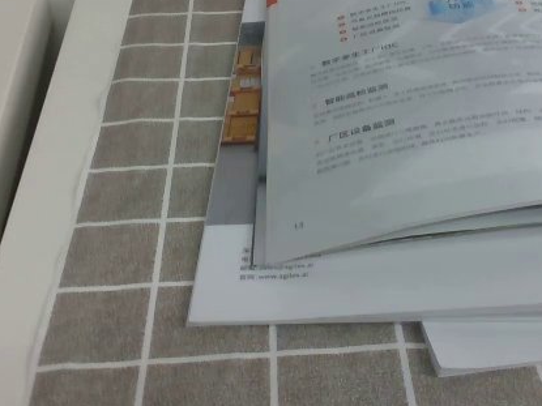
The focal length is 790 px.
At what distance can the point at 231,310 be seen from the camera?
0.321m

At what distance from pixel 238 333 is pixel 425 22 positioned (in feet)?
0.705

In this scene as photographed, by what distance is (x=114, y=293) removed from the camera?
33.6 centimetres

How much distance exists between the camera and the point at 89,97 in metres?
0.451

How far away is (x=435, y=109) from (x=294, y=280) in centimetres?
11.1

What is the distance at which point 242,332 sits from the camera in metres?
0.314

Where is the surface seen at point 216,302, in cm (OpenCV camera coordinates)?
(-2.2, 4.1, 32.5)

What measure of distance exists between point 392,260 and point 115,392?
12.1 centimetres

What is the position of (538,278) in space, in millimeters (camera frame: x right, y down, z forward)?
(106, 30, 309)

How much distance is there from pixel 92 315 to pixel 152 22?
0.245 m

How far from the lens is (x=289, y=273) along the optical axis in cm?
33.0

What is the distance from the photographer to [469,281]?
31.3cm

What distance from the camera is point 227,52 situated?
0.478 metres

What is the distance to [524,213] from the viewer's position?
317 mm

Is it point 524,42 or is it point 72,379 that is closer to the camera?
point 72,379

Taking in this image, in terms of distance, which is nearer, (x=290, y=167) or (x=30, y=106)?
(x=290, y=167)

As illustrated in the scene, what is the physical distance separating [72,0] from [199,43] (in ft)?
0.469

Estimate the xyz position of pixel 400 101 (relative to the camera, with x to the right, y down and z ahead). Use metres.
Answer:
(0.063, -0.050, 0.382)

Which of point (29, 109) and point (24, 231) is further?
point (29, 109)

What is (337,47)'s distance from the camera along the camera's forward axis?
436 mm

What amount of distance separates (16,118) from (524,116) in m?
0.283
